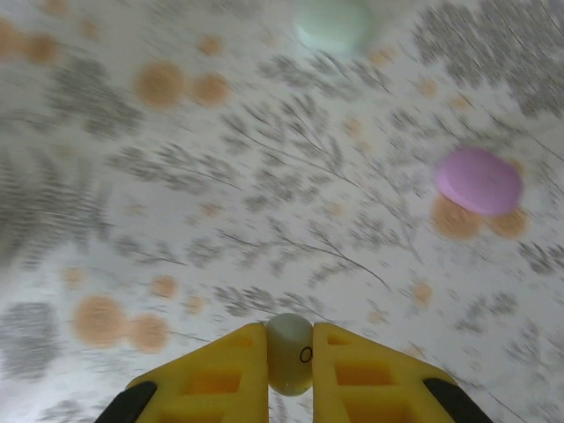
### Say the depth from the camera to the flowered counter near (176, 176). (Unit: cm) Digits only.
28

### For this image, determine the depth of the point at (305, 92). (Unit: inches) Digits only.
11

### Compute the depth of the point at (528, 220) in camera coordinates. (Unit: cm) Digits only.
27

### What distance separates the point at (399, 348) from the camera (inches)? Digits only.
10

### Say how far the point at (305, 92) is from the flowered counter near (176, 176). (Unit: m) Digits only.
0.12

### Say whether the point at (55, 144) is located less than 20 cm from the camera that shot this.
No

